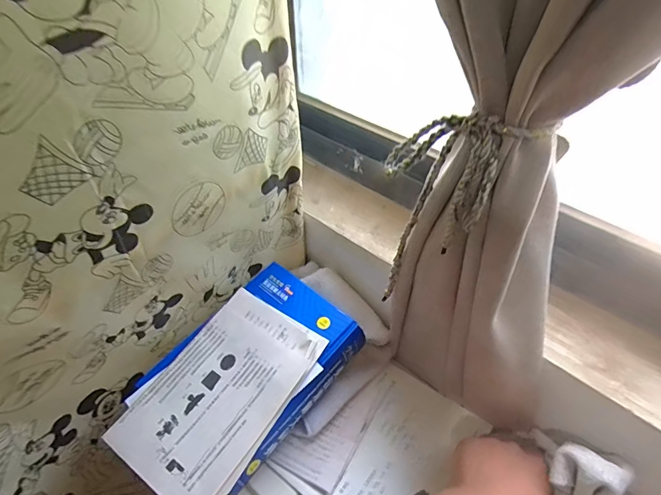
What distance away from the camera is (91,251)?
333 mm

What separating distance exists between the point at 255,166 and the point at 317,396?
262 mm

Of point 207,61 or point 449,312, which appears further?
point 449,312

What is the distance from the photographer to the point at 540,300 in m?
0.36

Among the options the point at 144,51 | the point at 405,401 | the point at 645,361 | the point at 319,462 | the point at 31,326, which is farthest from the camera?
the point at 405,401

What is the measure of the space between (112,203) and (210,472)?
0.885 ft

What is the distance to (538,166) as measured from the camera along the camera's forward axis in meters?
0.27

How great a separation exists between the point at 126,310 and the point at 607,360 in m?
0.46

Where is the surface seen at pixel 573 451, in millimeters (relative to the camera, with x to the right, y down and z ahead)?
(220, 185, 384)

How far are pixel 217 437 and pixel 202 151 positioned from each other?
0.28 metres

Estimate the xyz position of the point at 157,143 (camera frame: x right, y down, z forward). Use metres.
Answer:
(-0.134, -0.080, 0.328)

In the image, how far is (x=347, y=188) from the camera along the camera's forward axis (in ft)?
1.96

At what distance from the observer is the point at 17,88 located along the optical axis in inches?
9.59

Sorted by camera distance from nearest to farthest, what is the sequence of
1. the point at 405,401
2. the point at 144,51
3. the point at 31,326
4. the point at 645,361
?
the point at 144,51
the point at 31,326
the point at 645,361
the point at 405,401

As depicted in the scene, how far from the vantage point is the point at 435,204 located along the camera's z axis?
33.5 cm

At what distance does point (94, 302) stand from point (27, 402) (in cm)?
11.9

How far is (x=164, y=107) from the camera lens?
321 mm

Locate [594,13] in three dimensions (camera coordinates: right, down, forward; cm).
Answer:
(12.6, -11.2, 20.3)

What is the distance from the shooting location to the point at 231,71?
0.35m

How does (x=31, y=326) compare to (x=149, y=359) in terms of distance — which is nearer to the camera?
(x=31, y=326)

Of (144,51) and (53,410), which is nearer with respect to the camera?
(144,51)

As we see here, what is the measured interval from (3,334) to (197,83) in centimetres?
23.5

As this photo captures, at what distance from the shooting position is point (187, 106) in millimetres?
336
